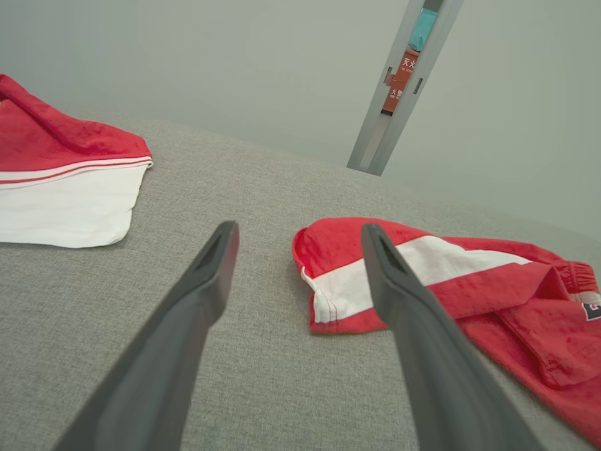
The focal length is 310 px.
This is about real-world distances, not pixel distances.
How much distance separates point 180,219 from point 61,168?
0.128 metres

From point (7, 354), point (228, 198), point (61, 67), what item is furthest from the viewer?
point (61, 67)

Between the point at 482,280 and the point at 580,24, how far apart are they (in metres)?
0.748

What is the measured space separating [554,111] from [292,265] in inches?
32.50

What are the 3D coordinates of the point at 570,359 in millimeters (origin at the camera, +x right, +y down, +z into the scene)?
(196, 98, 222)

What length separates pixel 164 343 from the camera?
64mm

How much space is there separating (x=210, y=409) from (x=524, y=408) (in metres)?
0.215

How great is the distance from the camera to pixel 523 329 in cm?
23.6

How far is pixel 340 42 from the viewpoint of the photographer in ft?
2.093

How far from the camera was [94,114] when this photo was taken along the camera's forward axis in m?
0.408

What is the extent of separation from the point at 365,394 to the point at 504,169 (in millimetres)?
825

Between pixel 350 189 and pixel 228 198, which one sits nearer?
pixel 228 198

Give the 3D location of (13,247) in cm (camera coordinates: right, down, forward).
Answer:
(-20.2, 1.6, 20.2)

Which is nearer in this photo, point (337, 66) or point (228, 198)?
point (228, 198)

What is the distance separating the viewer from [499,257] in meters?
0.249

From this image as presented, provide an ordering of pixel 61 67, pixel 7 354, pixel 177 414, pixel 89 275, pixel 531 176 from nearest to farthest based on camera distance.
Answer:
pixel 177 414
pixel 7 354
pixel 89 275
pixel 61 67
pixel 531 176

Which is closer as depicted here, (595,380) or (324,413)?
(324,413)

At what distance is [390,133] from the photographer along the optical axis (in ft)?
2.460

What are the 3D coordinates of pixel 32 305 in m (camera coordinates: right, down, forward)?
(-0.165, 0.050, 0.179)

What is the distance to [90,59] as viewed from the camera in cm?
64.6

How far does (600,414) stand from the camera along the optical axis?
0.205 meters

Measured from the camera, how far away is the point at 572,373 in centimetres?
21.9

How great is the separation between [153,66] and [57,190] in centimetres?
53.6
